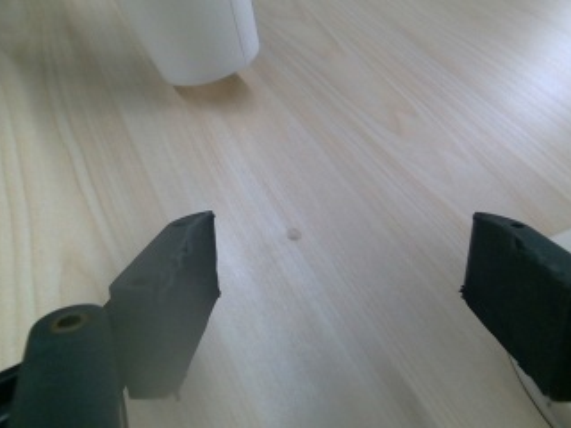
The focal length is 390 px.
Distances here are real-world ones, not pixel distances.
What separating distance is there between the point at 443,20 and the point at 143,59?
0.251 meters

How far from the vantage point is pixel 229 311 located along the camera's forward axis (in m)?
0.137

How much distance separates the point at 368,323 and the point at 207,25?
0.498 feet

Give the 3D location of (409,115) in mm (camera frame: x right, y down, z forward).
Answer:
(74, -59, 228)

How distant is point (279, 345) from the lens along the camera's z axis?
0.427ft

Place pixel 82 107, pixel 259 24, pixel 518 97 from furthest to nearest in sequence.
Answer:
pixel 259 24 → pixel 518 97 → pixel 82 107

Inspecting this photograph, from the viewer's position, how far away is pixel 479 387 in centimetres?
12.6

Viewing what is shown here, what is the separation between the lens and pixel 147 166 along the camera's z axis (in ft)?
0.590

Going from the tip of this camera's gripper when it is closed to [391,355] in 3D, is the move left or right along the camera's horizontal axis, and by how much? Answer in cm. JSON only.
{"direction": "right", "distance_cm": 2.1}

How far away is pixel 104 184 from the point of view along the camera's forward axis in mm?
171

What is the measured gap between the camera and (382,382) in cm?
12.4

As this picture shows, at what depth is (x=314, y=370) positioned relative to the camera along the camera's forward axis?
12.5 centimetres

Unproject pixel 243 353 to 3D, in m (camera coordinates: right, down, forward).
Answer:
(-0.013, 0.046, 0.127)

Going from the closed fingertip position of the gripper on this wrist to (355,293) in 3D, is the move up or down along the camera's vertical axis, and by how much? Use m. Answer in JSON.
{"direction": "down", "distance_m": 0.022}

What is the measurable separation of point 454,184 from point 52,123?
0.200 meters

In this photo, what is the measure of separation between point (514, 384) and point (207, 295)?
0.357 feet

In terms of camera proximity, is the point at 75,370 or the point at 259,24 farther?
the point at 259,24

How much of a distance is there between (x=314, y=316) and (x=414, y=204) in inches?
3.04

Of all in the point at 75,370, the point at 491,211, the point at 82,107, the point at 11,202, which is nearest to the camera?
the point at 75,370

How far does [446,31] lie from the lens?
314mm

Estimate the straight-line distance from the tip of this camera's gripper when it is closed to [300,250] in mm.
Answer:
46

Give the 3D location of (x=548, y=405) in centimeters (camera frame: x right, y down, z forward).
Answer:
(8.7, 6.3, 12.2)

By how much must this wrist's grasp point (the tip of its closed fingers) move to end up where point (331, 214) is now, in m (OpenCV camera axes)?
(0.005, -0.008, 0.058)

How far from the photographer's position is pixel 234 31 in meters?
0.192

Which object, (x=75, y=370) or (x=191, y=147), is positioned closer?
(x=75, y=370)

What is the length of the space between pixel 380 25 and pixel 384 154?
16.2cm

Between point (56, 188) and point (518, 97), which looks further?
point (518, 97)
